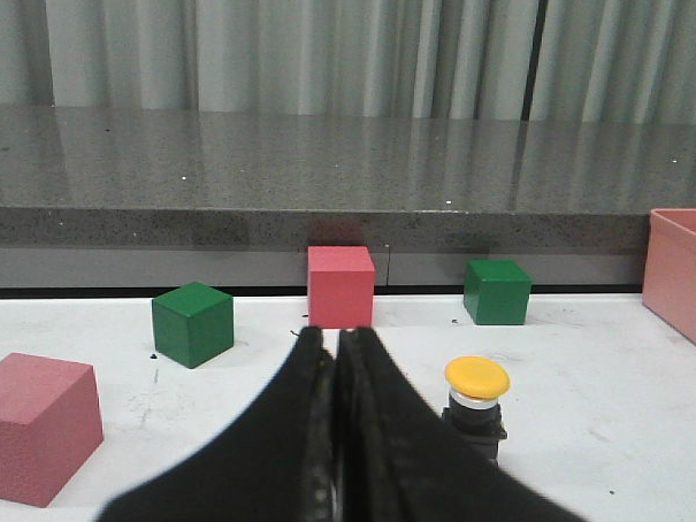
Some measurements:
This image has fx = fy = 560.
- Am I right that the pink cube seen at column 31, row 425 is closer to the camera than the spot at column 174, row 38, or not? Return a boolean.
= True
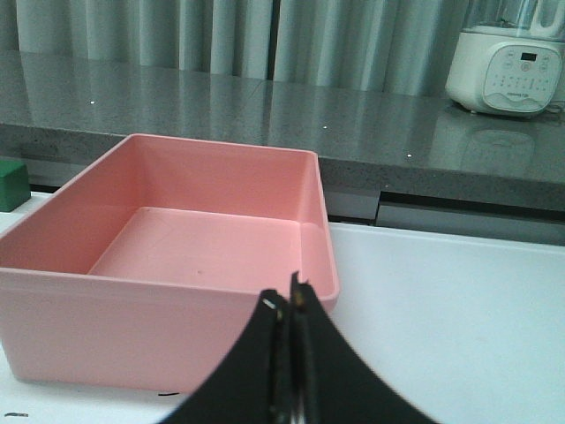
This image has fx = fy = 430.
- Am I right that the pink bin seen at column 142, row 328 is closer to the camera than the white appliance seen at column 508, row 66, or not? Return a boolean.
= True
